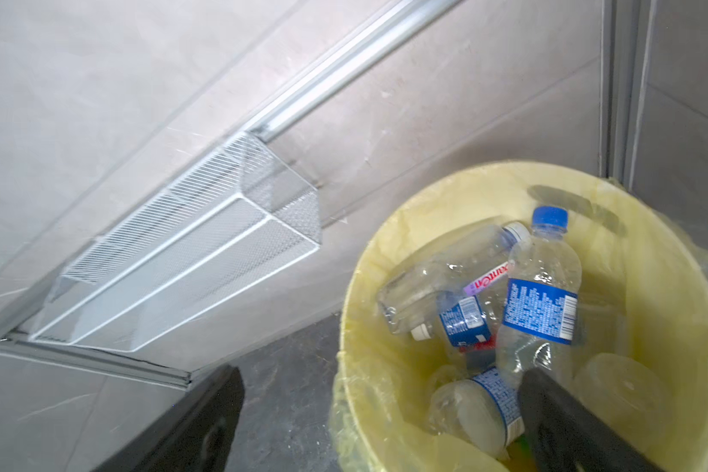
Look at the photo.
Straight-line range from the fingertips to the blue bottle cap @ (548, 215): twenty-six centimetres.
